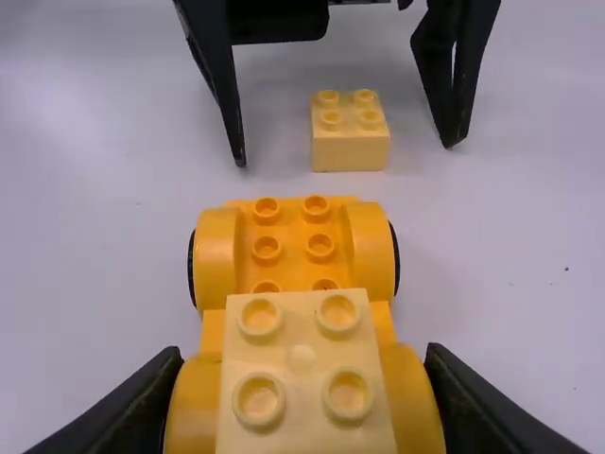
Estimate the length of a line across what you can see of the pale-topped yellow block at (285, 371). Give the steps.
Actual span ≈ 3.1 cm
Opposite edges: (221, 371), (381, 371)
Span in pixels = 381 - 221 = 160 px
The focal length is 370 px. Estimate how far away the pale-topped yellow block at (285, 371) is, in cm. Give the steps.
Depth = focal length * actual span / span in pixels = 370 * 3.1 / 160 = 7.2 cm
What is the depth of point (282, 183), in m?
0.16
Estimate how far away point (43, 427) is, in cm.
10.3
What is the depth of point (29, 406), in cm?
10.7
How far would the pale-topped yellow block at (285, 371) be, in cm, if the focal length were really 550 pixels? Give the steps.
Depth = focal length * actual span / span in pixels = 550 * 3.1 / 160 = 10.7 cm
